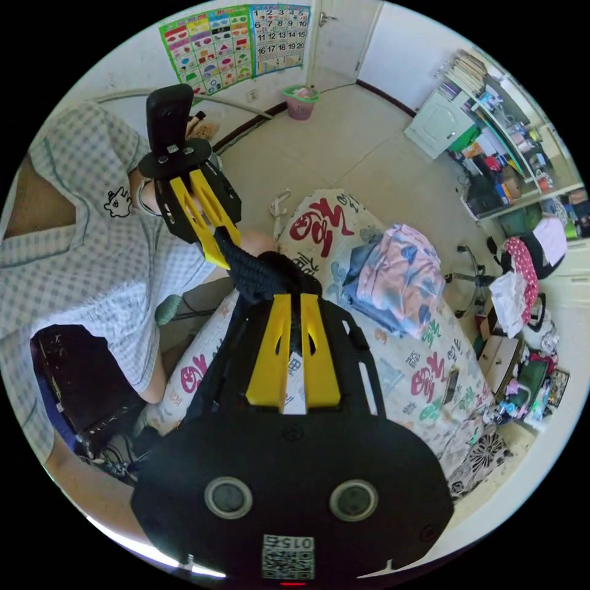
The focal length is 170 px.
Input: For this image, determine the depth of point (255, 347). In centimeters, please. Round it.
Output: The depth is 8cm.
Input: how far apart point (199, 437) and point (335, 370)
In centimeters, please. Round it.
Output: The distance is about 6cm.
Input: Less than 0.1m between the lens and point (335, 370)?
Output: yes
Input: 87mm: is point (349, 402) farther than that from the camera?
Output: no
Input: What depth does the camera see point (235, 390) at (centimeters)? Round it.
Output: The depth is 6cm.
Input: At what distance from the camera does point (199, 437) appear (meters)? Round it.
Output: Depth: 0.04m.
